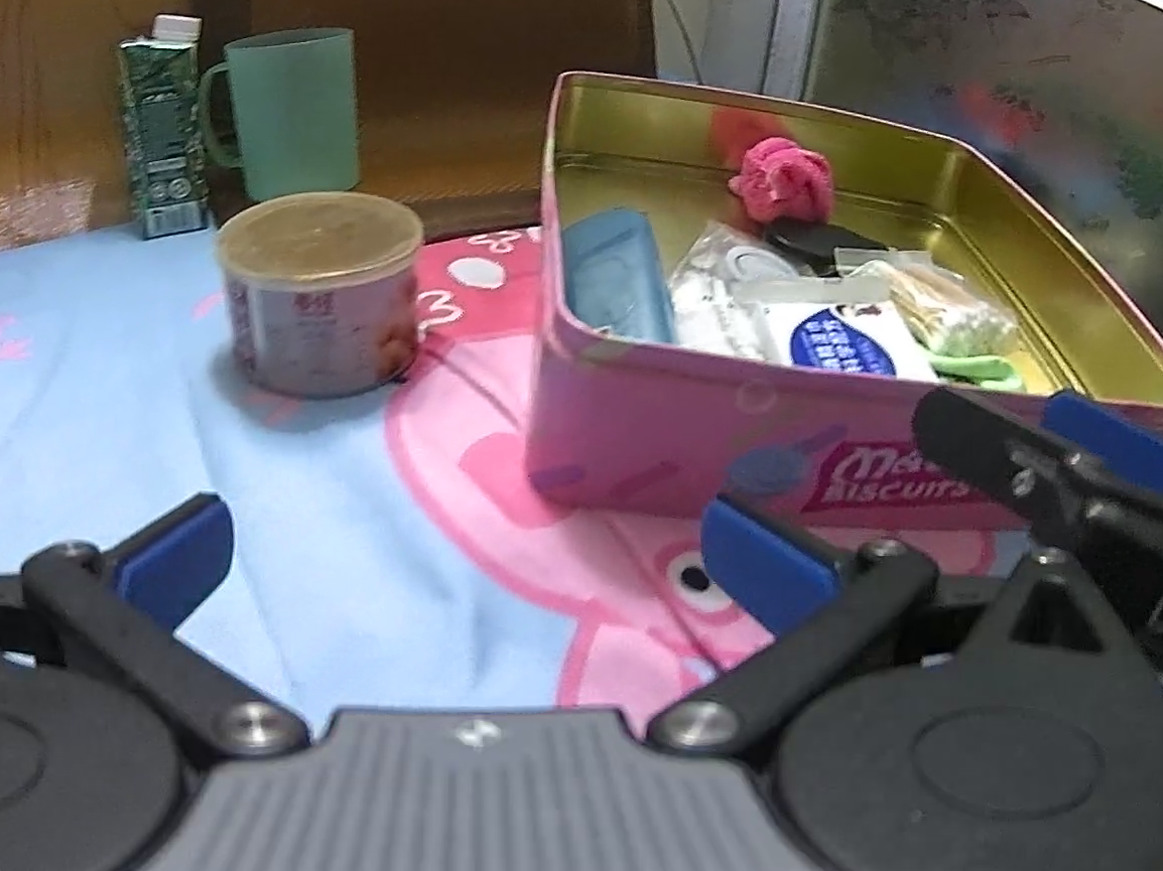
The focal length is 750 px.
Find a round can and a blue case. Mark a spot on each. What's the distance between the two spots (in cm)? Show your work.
Round can: at (320, 290), depth: about 27.1 cm
Blue case: at (612, 254), depth: about 32.1 cm
Gap across the image: about 11.7 cm
Depth gap = 32.1 - 27.1 = 5.0 cm
Distance = sqrt(gap across the image^2 + depth gap^2) = sqrt(11.7^2 + 5.0^2) = 12.7 cm
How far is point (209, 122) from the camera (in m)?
0.457
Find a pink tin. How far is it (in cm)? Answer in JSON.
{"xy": [635, 426], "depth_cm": 23.1}
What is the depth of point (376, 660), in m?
0.197
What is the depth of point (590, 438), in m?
0.237
